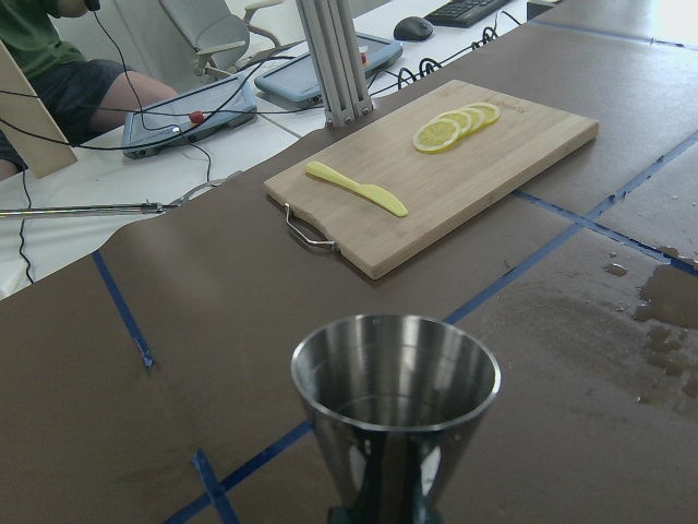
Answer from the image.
Measured in 3D, the distance from the spot at pixel (85, 202) to the spot at pixel (275, 399) is 75 cm.
Measured in 3D, the distance from the spot at pixel (538, 129) to the spot at pixel (349, 253) is 28 cm.
Measured in 3D, the distance from the spot at pixel (510, 481) to the spot at pixel (627, 212) is 29 cm.
